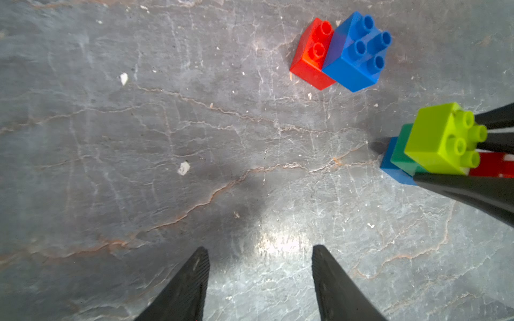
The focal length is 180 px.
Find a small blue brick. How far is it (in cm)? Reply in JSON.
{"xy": [354, 64], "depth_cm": 11.0}
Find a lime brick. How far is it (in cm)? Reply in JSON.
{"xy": [447, 134], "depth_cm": 11.1}
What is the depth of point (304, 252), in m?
0.14
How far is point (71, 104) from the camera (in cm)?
9.8
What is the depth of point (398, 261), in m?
0.17
